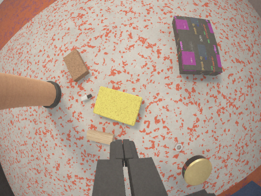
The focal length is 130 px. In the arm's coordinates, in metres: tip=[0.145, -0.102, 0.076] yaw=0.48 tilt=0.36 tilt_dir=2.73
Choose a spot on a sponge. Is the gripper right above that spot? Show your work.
Sponge: pixel (118, 105)
Where the gripper would land: (133, 126)
Gap right in the picture ~ -0.034 m
Gap up in the picture ~ 0.054 m
Picture right, in the arm's axes = (cos(yaw), sin(yaw)) = (cos(0.48), sin(0.48)) = (0.887, 0.462)
Picture up, in the arm's axes = (-sin(yaw), cos(yaw)) = (-0.462, 0.887)
Move = gap right * picture right + gap up * picture up = -0.034 * (0.887, 0.462) + 0.054 * (-0.462, 0.887) = (-0.055, 0.032) m
New position = tip + move = (0.145, -0.102) + (-0.055, 0.032) = (0.090, -0.070) m
Length of the move = sqrt((-0.055)**2 + 0.032**2) = 0.064 m
Lined up (within 0.02 m)? 0.064 >= 0.02, so no
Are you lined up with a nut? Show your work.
Nut: pixel (179, 148)
Where the gripper would land: (133, 126)
Gap right in the picture ~ 0.126 m
Gap up in the picture ~ -0.065 m
Picture right, in the arm's axes = (cos(yaw), sin(yaw)) = (cos(0.48), sin(0.48)) = (0.887, 0.462)
Picture up, in the arm's axes = (-sin(yaw), cos(yaw)) = (-0.462, 0.887)
Move = gap right * picture right + gap up * picture up = 0.126 * (0.887, 0.462) + (-0.065) * (-0.462, 0.887) = (0.142, 0.001) m
New position = tip + move = (0.145, -0.102) + (0.142, 0.001) = (0.287, -0.101) m
Length of the move = sqrt(0.142**2 + 0.001**2) = 0.142 m
Lined up (within 0.02 m)? 0.142 >= 0.02, so no
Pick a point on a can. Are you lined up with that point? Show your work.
Can: pixel (196, 170)
Where the gripper would land: (133, 126)
Gap right in the picture ~ 0.173 m
Gap up in the picture ~ -0.120 m
Picture right, in the arm's axes = (cos(yaw), sin(yaw)) = (cos(0.48), sin(0.48)) = (0.887, 0.462)
Picture up, in the arm's axes = (-sin(yaw), cos(yaw)) = (-0.462, 0.887)
Move = gap right * picture right + gap up * picture up = 0.173 * (0.887, 0.462) + (-0.120) * (-0.462, 0.887) = (0.209, -0.027) m
New position = tip + move = (0.145, -0.102) + (0.209, -0.027) = (0.354, -0.129) m
Length of the move = sqrt(0.209**2 + (-0.027)**2) = 0.211 m
Lined up (within 0.02 m)? 0.211 >= 0.02, so no
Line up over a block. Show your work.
Block: pixel (100, 136)
Where the gripper would land: (133, 126)
Gap right in the picture ~ -0.084 m
Gap up in the picture ~ -0.026 m
Picture right, in the arm's axes = (cos(yaw), sin(yaw)) = (cos(0.48), sin(0.48)) = (0.887, 0.462)
Picture up, in the arm's axes = (-sin(yaw), cos(yaw)) = (-0.462, 0.887)
Move = gap right * picture right + gap up * picture up = -0.084 * (0.887, 0.462) + (-0.026) * (-0.462, 0.887) = (-0.062, -0.062) m
New position = tip + move = (0.145, -0.102) + (-0.062, -0.062) = (0.083, -0.164) m
Length of the move = sqrt((-0.062)**2 + (-0.062)**2) = 0.088 m
Lined up before the move (within 0.02 m)? 0.088 >= 0.02, so no
